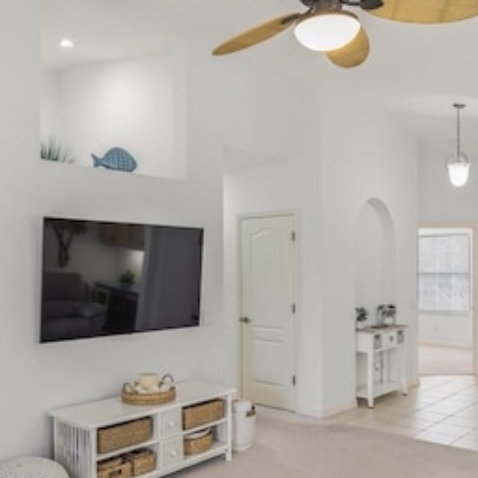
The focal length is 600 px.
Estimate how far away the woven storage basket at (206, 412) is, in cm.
422.3
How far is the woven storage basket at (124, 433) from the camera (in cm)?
366.6
